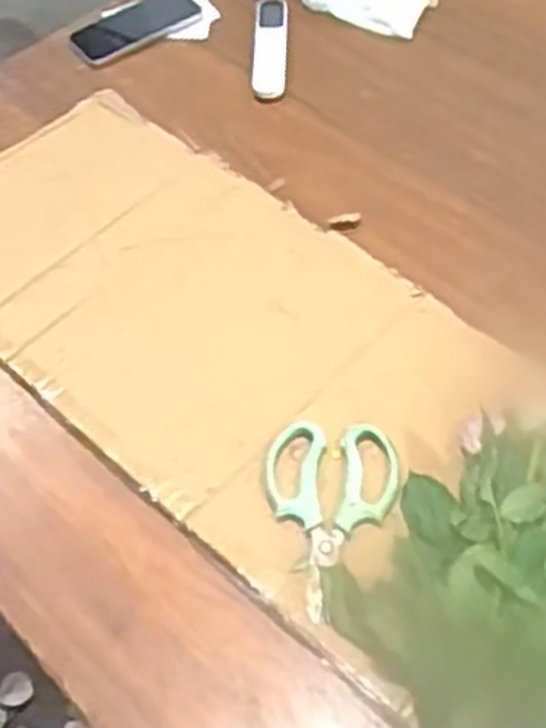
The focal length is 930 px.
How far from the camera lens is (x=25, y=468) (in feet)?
2.51

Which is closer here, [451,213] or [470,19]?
[451,213]

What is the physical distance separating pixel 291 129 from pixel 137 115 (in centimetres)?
17.6

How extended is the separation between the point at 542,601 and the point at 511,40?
82.4 centimetres

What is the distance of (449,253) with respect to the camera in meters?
0.91

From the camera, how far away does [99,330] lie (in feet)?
2.80

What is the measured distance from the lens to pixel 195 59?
1.10 m

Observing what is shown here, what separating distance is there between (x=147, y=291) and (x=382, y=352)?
0.735ft

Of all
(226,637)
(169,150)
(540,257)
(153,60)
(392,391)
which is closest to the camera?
(226,637)

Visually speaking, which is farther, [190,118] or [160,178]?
[190,118]

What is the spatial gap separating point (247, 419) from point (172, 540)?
116 millimetres

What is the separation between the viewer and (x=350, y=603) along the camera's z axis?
0.66 m

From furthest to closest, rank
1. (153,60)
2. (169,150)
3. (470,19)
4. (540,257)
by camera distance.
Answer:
(470,19)
(153,60)
(169,150)
(540,257)

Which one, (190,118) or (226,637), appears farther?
(190,118)

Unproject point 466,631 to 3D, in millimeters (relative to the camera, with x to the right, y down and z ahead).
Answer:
(129, 179, 627)

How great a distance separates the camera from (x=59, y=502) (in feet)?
2.44

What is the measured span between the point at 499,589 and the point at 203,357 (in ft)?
1.08

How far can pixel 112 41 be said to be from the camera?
1.20 meters

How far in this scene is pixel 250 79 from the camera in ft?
3.54

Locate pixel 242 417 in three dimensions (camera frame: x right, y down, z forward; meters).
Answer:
(-0.024, 0.043, 0.761)

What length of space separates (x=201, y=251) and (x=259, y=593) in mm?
354

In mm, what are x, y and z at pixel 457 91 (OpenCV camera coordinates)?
(213, -315, 1063)

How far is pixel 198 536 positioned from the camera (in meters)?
0.70
